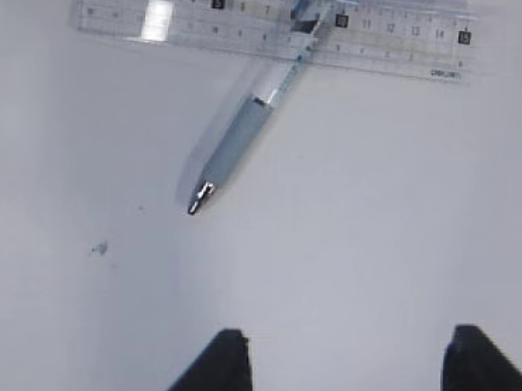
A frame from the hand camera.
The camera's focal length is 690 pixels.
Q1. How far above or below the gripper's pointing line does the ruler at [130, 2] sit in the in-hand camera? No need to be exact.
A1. 3 centimetres up

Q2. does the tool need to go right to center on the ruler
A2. Nope

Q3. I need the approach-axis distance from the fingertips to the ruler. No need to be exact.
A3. 19 centimetres

